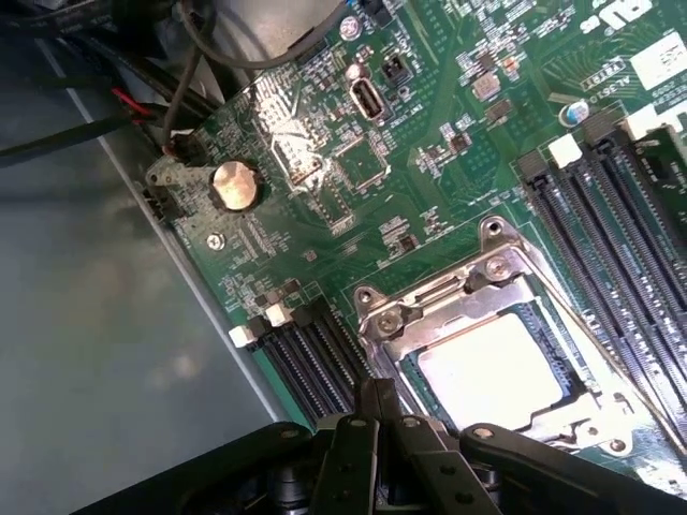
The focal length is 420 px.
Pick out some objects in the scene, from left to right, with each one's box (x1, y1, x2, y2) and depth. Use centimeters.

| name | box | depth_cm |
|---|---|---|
| black cable | [0, 0, 115, 38] | 12.5 |
| black cable | [0, 115, 132, 168] | 12.8 |
| green motherboard | [147, 0, 687, 495] | 16.0 |
| black cable | [162, 10, 216, 148] | 14.9 |
| black RAM slot | [527, 174, 679, 429] | 14.8 |
| black RAM slot | [560, 161, 687, 430] | 14.4 |
| black RAM slot | [591, 141, 687, 321] | 13.6 |

